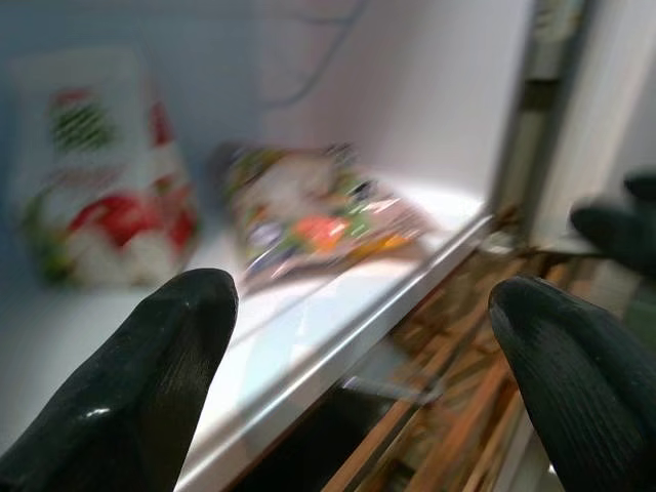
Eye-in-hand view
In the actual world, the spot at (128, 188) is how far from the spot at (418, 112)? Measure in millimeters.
234 mm
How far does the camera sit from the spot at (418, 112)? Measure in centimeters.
34.1 cm
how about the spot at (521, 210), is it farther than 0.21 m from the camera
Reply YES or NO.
YES
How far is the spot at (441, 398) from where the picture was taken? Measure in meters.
0.224 m
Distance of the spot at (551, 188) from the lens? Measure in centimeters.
31.1 cm
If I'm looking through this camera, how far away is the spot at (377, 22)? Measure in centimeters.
33.1 cm
